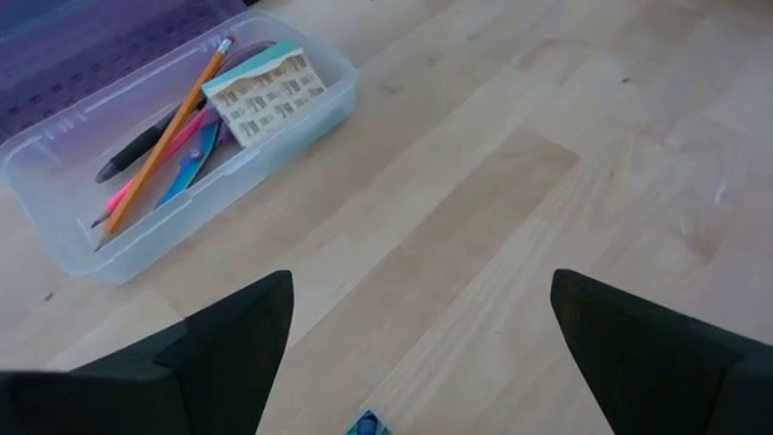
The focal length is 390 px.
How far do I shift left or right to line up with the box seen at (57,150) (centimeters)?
Best guess: 23.9 cm left.
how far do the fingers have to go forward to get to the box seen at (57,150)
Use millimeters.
Still 169 mm.
